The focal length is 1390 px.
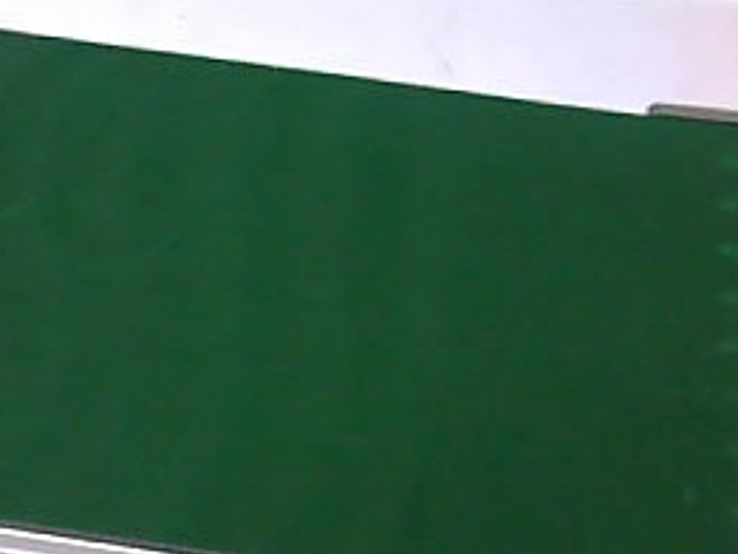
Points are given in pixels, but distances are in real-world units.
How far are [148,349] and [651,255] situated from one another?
0.403ft

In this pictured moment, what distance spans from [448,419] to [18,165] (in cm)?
12.7

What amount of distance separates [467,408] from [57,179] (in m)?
0.118

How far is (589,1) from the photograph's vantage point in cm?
51.1

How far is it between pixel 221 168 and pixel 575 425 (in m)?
0.111

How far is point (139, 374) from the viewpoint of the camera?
0.306 m

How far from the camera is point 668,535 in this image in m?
0.288

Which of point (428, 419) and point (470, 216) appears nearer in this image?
point (428, 419)

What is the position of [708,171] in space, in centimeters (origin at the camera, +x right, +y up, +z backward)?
(8.6, 2.7, -35.9)

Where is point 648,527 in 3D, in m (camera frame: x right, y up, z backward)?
(0.057, -0.052, -0.290)

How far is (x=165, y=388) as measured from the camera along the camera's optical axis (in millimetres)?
304

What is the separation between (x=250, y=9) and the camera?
19.65 inches

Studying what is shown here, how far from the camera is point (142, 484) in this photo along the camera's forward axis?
0.287 meters

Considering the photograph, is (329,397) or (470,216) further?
(470,216)

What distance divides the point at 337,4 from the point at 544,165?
171mm

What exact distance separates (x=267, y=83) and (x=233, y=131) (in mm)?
20

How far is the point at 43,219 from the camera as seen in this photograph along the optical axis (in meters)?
0.334

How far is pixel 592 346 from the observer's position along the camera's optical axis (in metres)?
0.321

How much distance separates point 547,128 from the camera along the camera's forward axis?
36.6 cm

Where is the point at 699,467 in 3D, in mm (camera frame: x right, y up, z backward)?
(70, -41, -300)
